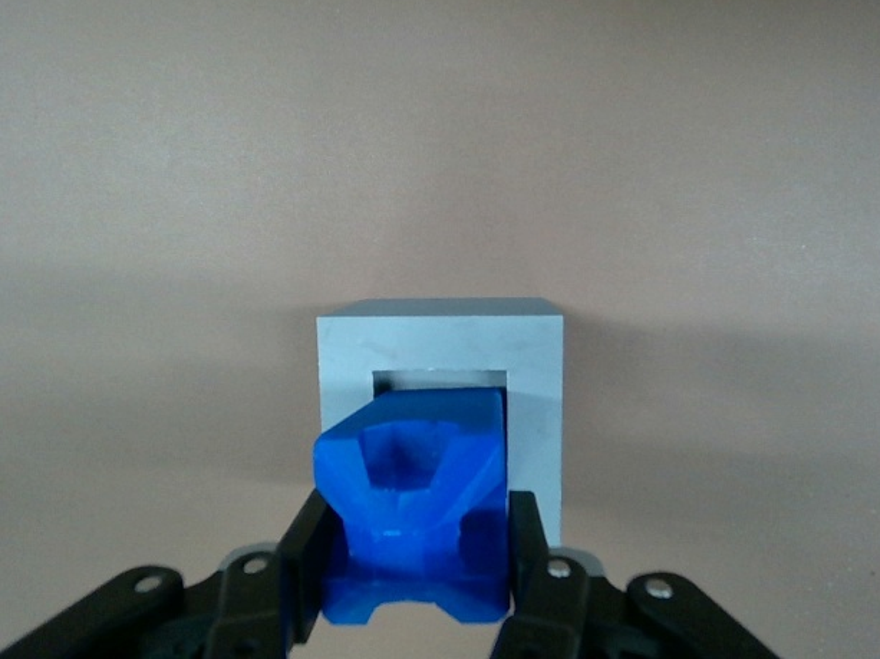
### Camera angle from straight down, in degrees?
9

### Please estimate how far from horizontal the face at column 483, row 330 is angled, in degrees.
1

